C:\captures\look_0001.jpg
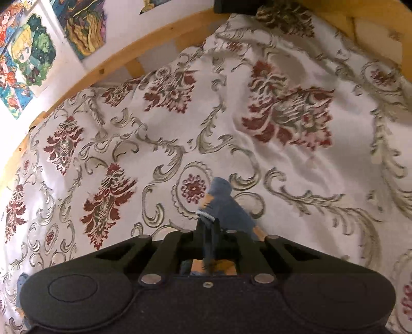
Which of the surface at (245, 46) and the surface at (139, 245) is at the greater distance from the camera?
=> the surface at (245, 46)
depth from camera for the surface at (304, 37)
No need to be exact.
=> about 11 inches
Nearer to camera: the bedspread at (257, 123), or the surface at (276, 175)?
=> the surface at (276, 175)
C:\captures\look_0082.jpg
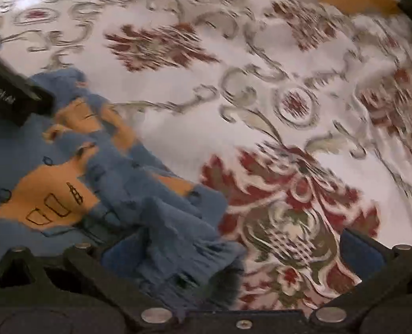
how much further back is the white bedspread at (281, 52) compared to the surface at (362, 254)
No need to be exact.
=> about 14 inches
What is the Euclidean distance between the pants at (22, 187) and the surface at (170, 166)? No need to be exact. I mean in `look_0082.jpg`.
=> about 4 inches
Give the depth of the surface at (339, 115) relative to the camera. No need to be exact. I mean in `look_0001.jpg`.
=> about 7 inches
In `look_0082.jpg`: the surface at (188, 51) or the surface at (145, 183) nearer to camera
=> the surface at (145, 183)
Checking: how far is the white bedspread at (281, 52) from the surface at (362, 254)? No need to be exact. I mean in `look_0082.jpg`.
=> about 17 inches
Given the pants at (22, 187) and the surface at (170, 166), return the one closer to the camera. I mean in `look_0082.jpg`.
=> the pants at (22, 187)
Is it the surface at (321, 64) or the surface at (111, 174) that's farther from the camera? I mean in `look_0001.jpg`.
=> the surface at (111, 174)
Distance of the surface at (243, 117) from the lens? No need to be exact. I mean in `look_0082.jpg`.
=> about 12 inches
